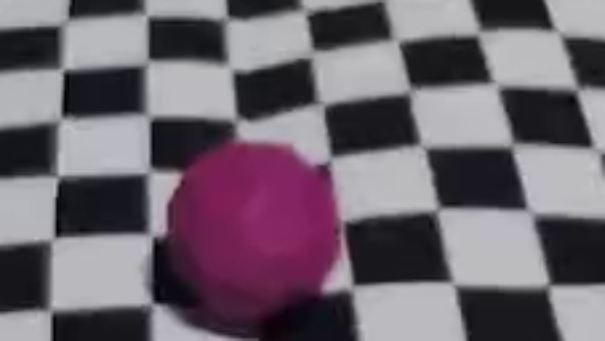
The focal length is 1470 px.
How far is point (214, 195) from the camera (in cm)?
26.9
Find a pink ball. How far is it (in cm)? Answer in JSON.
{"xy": [251, 230], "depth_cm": 26.5}
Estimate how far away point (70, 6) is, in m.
0.370
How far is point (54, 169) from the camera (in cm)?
31.8
